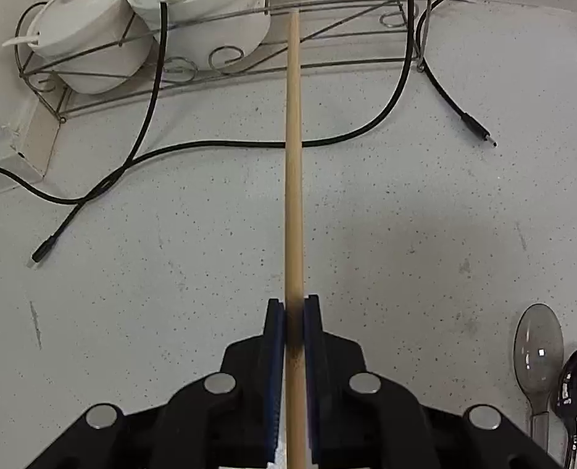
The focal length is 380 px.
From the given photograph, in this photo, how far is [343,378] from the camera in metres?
0.079

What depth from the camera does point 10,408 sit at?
20.4cm

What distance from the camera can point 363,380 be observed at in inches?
2.96

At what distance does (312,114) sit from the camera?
248mm

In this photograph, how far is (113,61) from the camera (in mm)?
237

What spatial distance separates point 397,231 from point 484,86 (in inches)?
5.38

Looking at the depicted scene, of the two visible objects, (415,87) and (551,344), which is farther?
(415,87)

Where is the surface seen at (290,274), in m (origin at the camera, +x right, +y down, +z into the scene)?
(0.001, 0.014, 0.131)

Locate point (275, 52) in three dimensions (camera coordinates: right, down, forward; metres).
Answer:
(-0.011, -0.143, 0.273)

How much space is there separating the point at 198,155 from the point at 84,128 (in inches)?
4.86

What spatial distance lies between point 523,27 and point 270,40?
8.95 inches

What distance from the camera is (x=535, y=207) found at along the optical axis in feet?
0.657

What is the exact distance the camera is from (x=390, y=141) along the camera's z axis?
9.13 inches

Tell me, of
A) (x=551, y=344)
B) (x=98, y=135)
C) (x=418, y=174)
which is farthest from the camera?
(x=98, y=135)

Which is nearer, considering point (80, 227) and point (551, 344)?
point (551, 344)

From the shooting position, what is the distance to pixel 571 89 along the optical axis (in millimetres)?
225

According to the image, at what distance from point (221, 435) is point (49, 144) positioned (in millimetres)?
309

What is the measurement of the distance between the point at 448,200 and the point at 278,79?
149 millimetres

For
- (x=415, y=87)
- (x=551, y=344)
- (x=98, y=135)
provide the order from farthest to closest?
(x=98, y=135) → (x=415, y=87) → (x=551, y=344)

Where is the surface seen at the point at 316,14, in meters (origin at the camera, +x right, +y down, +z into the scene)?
(0.023, -0.184, 0.280)

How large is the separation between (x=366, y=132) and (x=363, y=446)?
20.6 cm

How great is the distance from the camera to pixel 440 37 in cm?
25.9

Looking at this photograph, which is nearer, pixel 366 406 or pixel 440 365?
pixel 366 406
